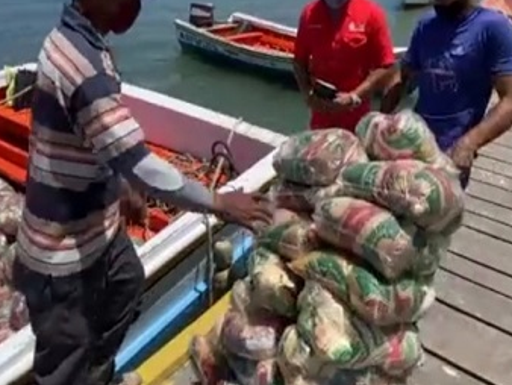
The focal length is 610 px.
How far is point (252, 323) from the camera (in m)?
2.008
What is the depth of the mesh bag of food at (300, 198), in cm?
208.3
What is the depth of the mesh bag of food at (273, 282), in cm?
197.1
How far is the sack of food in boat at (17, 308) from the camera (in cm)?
315.5
